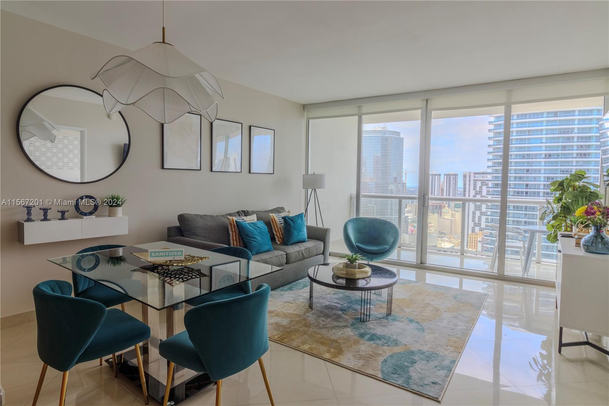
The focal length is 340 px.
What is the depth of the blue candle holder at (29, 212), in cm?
288.9
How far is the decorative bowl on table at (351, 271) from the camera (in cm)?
334.0
